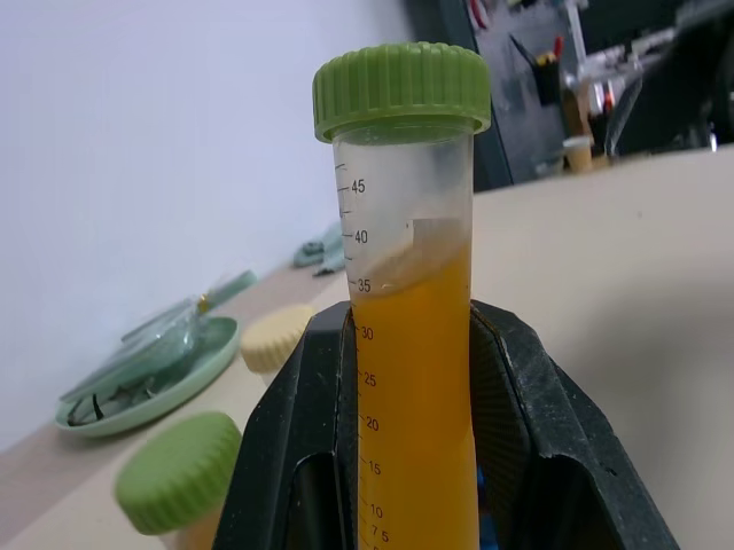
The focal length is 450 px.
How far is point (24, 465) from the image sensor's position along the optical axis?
44.0cm

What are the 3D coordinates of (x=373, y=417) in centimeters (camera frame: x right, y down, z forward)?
(0.1, 2.8, 9.1)

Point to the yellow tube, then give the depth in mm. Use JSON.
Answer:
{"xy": [412, 345], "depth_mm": 84}

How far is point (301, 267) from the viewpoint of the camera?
755 mm

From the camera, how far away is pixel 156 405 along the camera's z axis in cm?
41.4

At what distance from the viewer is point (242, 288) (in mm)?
491

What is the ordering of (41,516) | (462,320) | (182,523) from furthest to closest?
(41,516)
(182,523)
(462,320)

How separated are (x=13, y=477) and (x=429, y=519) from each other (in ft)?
1.66

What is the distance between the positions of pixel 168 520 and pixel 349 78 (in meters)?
0.11

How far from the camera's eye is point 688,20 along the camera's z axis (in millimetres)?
167

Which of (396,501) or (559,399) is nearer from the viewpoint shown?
(559,399)

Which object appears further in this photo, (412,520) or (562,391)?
(412,520)

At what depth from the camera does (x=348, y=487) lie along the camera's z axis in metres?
0.06

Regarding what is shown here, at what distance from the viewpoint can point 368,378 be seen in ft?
0.29

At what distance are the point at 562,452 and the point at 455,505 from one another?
4.5 centimetres

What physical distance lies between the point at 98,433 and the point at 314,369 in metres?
0.44

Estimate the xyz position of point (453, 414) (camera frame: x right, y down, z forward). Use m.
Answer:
(0.016, 0.027, 0.088)

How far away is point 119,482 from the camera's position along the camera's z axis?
0.12 metres
